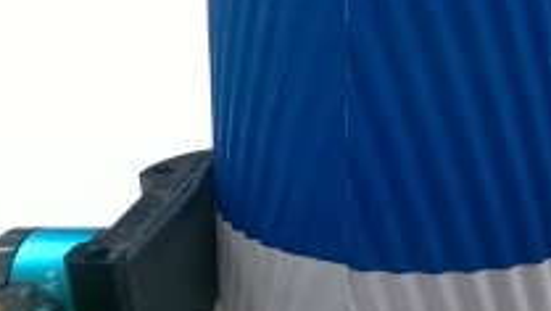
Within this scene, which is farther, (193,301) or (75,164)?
(75,164)

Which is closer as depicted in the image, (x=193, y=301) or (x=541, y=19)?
(x=541, y=19)

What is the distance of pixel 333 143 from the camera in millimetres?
68

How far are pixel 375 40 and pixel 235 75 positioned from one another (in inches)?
0.85

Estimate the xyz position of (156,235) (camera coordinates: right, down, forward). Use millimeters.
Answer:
(-15, 10, 77)

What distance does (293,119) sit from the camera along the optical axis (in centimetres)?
7.0

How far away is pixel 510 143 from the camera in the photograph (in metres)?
0.064

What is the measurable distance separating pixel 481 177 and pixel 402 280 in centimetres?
1.6

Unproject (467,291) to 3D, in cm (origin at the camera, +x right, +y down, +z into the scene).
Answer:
(2.4, 1.7, 6.7)

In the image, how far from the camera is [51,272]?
0.268 ft

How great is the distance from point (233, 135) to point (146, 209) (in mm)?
16

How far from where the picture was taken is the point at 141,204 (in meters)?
0.085

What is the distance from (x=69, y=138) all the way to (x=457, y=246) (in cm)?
30.1

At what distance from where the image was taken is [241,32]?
0.075 m

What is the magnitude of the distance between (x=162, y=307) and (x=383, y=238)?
0.104ft

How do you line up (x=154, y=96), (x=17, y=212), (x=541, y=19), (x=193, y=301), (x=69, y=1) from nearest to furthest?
(x=541, y=19)
(x=193, y=301)
(x=17, y=212)
(x=154, y=96)
(x=69, y=1)

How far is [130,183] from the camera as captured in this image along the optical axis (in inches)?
11.85

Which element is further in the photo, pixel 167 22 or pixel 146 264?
pixel 167 22

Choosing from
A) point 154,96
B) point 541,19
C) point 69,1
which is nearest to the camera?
point 541,19

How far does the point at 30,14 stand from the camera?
0.466 metres

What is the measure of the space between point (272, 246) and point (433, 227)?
0.072 feet

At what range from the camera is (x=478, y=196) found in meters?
0.065

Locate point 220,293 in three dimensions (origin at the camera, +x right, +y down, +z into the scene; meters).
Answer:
(-0.008, 0.022, 0.093)
